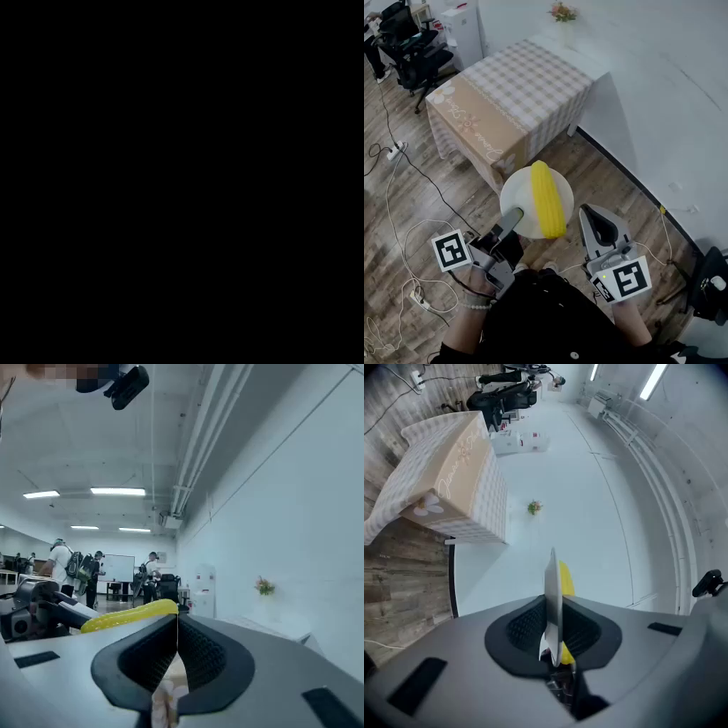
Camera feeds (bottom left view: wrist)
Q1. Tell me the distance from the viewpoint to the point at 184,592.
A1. Looking through the camera, the point at 184,592 is about 319 cm away.

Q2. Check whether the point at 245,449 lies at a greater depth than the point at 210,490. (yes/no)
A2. no

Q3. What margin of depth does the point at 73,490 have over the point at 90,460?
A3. Compared with the point at 90,460, the point at 73,490 is farther from the lens by 74 cm.

